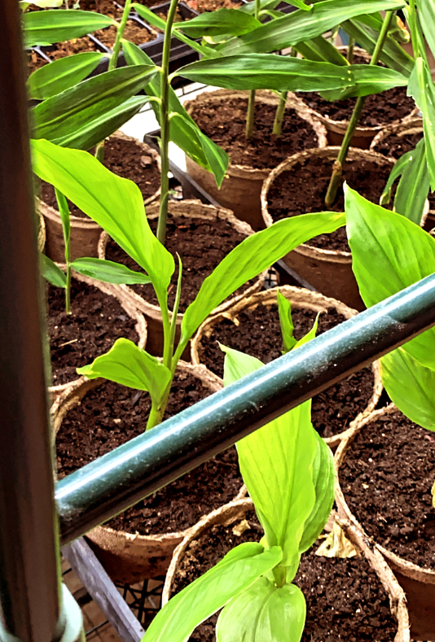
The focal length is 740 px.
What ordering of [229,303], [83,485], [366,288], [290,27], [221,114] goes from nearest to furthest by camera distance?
[83,485], [366,288], [290,27], [229,303], [221,114]

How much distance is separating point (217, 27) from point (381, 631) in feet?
2.47

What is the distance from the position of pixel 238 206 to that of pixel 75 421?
582 millimetres

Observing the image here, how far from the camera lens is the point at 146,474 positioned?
25cm

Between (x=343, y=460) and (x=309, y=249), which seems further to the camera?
(x=309, y=249)

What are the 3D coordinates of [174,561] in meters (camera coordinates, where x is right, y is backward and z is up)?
(-0.05, -0.81, -0.27)

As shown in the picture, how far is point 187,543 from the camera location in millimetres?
831

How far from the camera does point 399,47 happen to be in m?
1.13

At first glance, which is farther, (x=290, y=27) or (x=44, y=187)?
(x=44, y=187)

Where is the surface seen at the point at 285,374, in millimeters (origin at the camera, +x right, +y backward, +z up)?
(26, -283, -21)

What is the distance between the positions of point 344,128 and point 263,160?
0.69ft

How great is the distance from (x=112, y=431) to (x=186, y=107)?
76 centimetres

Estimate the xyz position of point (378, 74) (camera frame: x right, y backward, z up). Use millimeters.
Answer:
(206, -959, 316)

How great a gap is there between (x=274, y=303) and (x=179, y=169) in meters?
0.36

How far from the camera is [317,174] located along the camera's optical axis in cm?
136

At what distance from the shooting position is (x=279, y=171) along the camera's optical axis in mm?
1336

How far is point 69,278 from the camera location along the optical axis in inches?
41.7

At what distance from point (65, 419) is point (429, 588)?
50 cm

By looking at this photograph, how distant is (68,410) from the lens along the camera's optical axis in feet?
3.24

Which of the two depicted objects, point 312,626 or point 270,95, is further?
point 270,95

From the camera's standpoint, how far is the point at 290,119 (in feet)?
4.94

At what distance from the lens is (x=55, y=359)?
106cm

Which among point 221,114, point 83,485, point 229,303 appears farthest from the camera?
point 221,114
